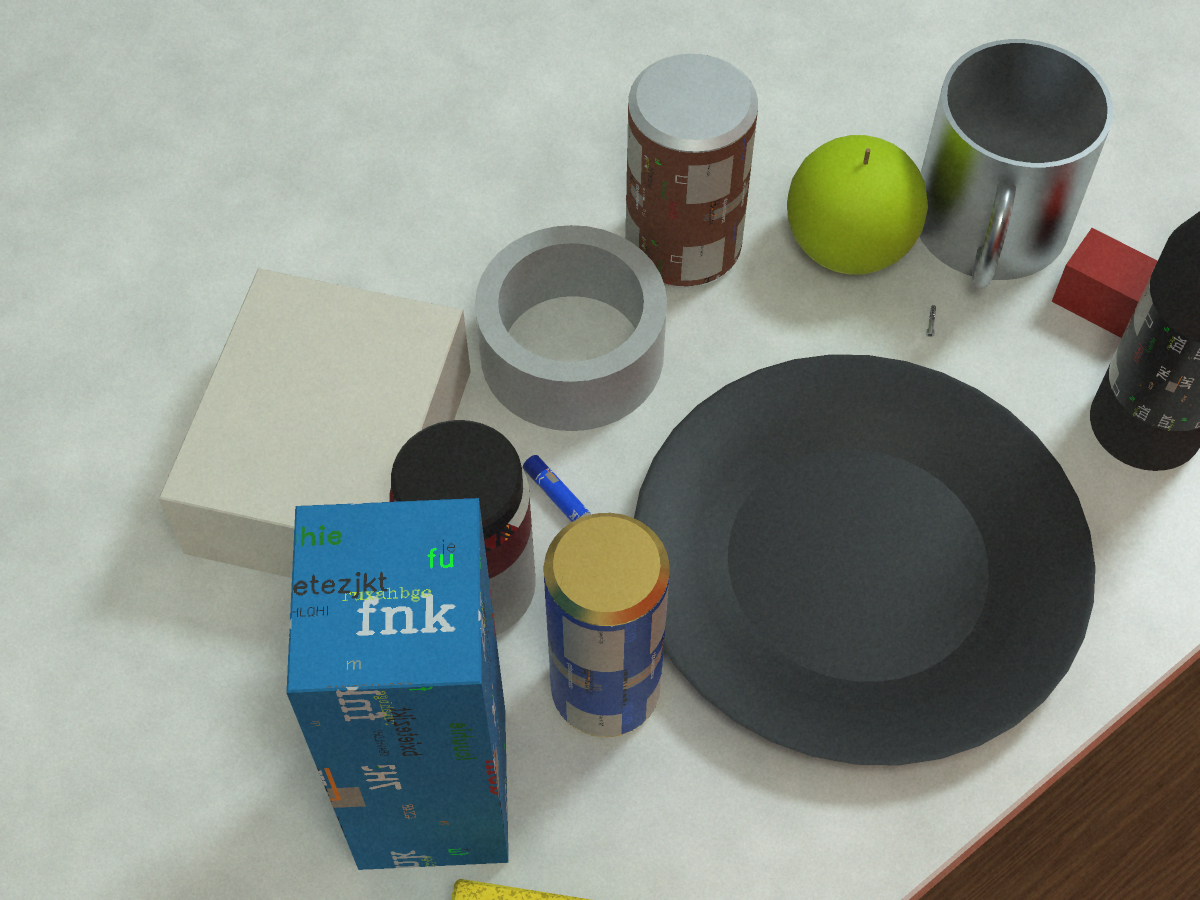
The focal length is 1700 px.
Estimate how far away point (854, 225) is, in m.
0.90
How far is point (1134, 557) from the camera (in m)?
0.86
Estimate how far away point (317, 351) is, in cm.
85.7
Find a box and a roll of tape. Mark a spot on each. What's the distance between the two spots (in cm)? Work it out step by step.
Box: at (308, 413), depth ≈ 83.8 cm
Roll of tape: at (567, 275), depth ≈ 93.0 cm
Difference across the image ≈ 14.8 cm
Depth difference = 93.0 − 83.8 = 9.2 cm
Total distance = √(difference across the image² + depth difference²) = √(14.8² + 9.2²) = 17.4 cm
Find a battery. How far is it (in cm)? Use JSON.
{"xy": [555, 488], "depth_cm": 87.2}
